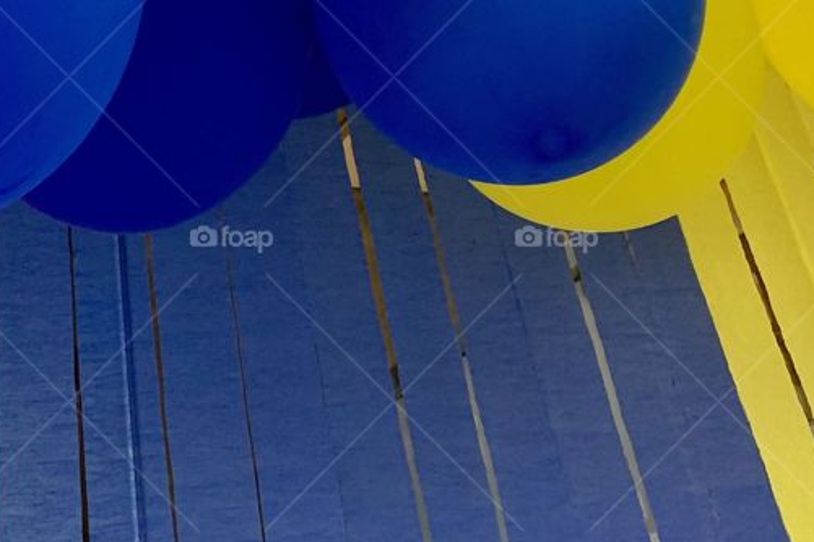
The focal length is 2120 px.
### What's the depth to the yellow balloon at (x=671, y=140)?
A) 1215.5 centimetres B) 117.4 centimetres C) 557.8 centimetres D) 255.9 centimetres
B

